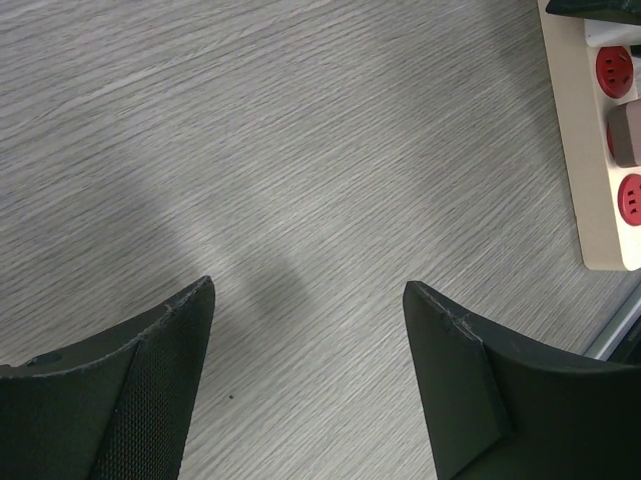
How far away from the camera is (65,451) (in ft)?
0.202

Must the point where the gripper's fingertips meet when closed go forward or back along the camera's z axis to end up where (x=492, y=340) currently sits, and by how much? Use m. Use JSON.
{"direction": "back", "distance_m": 0.062}

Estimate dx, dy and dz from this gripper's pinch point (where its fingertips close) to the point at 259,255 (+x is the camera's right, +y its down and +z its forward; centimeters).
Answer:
(-2.5, -1.2, 3.2)

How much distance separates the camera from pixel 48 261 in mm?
145

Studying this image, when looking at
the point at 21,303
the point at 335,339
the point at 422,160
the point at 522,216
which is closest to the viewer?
the point at 21,303

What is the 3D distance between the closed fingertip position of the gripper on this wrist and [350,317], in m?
0.060

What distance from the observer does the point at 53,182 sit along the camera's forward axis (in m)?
0.146

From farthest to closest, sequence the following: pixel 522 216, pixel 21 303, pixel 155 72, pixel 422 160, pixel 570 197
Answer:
pixel 570 197 > pixel 522 216 > pixel 422 160 > pixel 155 72 > pixel 21 303

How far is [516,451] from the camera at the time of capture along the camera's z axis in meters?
0.071

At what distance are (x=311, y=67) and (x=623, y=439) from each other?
0.189m

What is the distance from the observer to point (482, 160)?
0.814ft

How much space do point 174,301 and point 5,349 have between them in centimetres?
7.4

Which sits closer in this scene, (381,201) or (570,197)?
(381,201)

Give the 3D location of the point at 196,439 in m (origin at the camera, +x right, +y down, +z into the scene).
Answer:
(-0.053, 0.085, 0.167)

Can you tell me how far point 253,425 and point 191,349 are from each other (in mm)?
78

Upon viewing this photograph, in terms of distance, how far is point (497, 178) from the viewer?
0.833 ft

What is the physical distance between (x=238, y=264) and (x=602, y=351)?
0.291 m

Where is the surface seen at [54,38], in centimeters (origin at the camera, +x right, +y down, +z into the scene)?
(-10.1, -7.7, 14.7)

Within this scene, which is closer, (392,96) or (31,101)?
(31,101)

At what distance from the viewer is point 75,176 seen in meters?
0.149

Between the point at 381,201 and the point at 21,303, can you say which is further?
the point at 381,201

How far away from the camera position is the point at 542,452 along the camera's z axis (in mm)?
65

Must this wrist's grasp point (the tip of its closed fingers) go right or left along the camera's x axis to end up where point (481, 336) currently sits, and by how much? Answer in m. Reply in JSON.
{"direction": "right", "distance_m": 0.040}

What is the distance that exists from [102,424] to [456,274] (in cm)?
20.5

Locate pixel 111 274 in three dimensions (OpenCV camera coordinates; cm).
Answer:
(-8.3, 1.3, 15.4)

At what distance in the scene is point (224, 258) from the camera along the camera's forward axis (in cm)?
17.4
